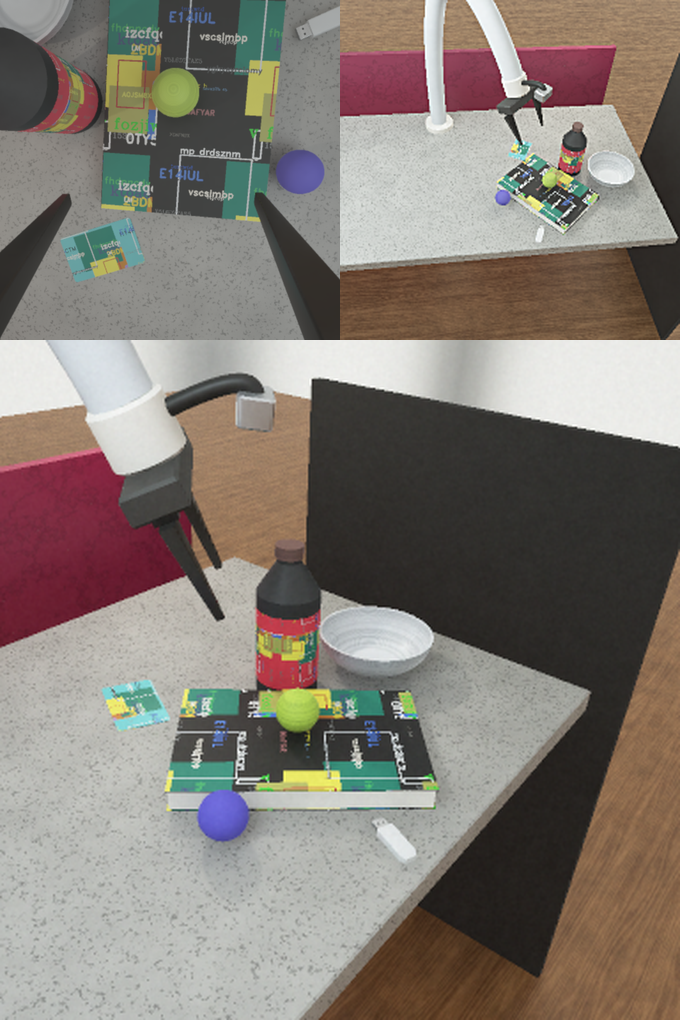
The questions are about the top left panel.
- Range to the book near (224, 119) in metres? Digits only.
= 0.285
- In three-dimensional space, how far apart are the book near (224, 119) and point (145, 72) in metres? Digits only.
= 0.089
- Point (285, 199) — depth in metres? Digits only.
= 0.310
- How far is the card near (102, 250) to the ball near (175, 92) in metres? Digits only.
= 0.195
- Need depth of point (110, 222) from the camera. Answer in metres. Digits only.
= 0.330
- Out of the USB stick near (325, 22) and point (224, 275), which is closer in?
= USB stick near (325, 22)
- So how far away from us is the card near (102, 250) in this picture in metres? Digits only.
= 0.333
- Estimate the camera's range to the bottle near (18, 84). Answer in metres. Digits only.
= 0.186
